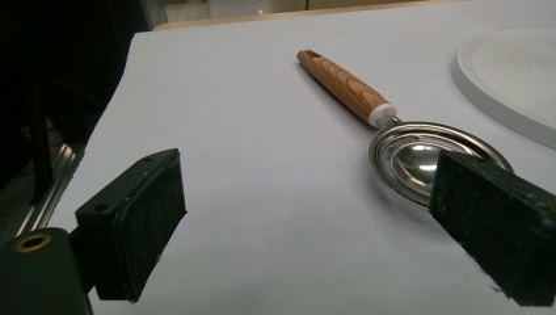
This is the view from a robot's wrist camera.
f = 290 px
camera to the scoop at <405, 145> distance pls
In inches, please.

6.5 in

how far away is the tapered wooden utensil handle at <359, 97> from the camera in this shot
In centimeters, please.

19.5 cm

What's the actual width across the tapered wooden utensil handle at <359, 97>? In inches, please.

0.8 in

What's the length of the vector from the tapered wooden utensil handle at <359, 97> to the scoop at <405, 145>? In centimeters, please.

4.9 cm

